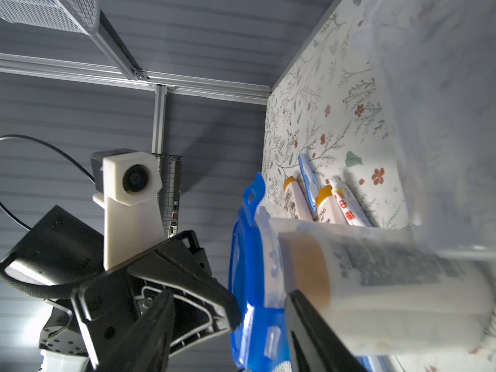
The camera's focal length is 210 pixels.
Question: Left or right: which way must the jaws travel to line up with the blue lid?
Answer: right

Question: Left or right: which way must the jaws travel to line up with the tan cap @ (325, 192)?
Answer: right

Question: Left or right: which way must the jaws travel to line up with the toothpaste tube @ (354, 213)?
Answer: right

Question: How deep is the toothpaste tube @ (354, 213) relative to the fingertips, in the gripper's pointing direction? A rough figure will do.
Answer: 5 inches

